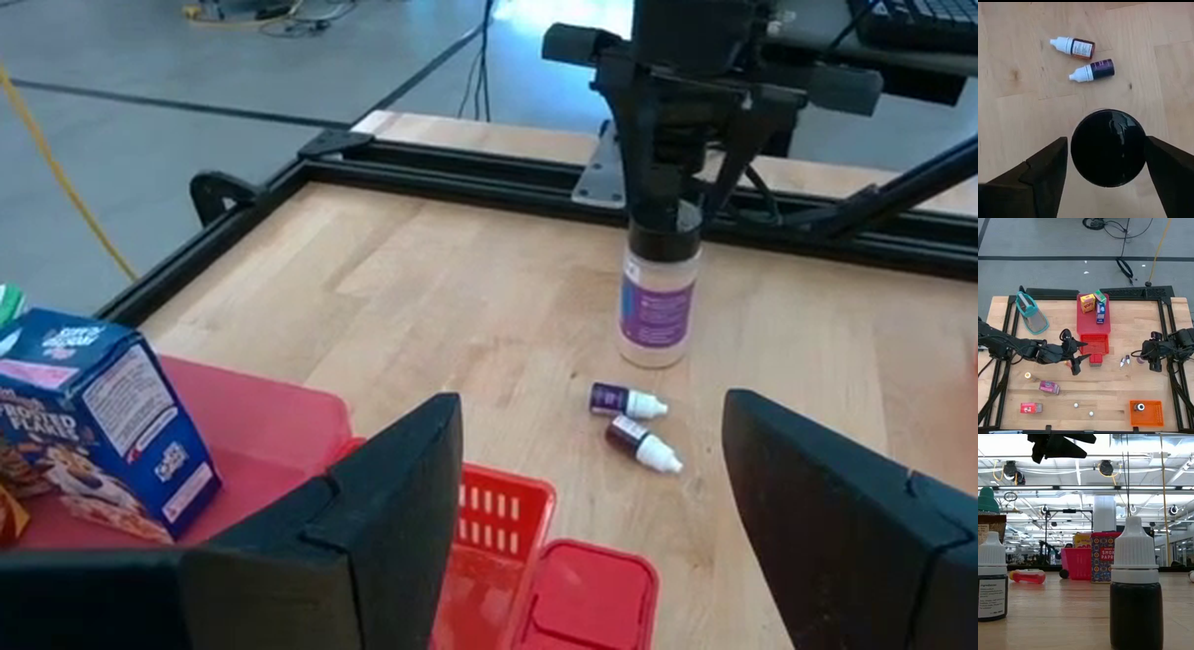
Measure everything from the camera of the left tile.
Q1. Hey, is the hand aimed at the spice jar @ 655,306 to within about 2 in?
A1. no

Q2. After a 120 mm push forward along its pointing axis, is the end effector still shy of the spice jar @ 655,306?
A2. yes

